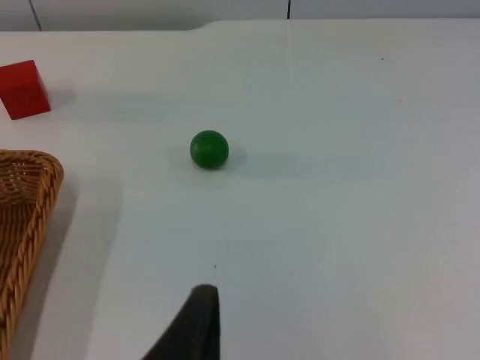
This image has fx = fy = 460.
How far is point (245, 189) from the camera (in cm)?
50.7
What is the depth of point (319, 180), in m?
0.516
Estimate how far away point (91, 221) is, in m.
0.479
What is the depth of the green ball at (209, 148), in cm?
51.9
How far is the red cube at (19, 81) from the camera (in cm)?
56.2
